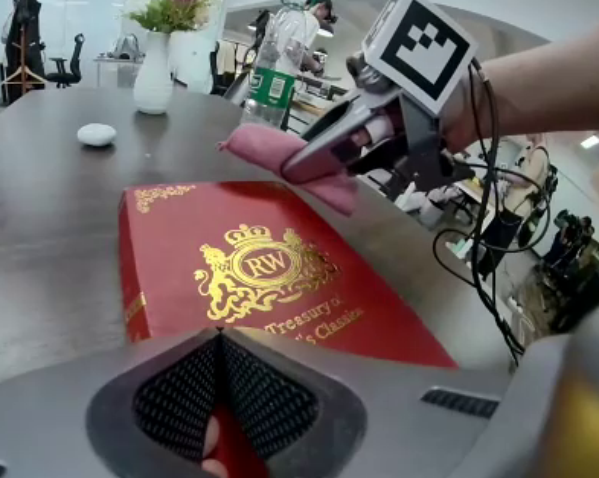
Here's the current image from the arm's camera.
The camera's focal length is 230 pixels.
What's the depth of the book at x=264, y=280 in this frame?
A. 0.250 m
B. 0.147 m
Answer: B
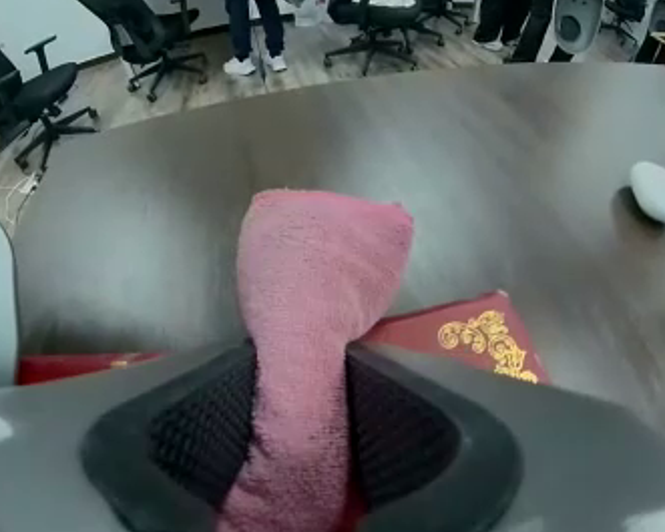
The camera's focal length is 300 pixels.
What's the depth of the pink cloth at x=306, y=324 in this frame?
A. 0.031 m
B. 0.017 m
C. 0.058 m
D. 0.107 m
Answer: D
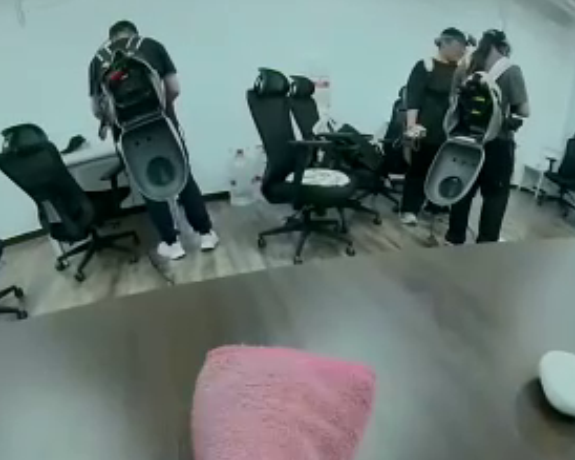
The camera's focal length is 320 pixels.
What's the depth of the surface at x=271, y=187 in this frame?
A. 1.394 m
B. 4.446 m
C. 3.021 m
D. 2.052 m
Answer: D
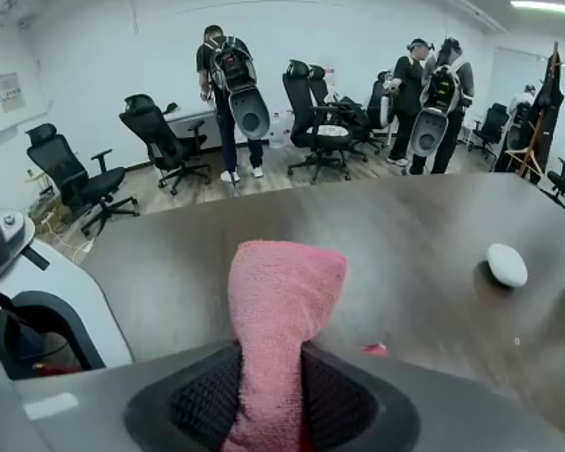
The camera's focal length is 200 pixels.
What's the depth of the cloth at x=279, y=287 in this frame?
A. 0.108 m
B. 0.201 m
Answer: A
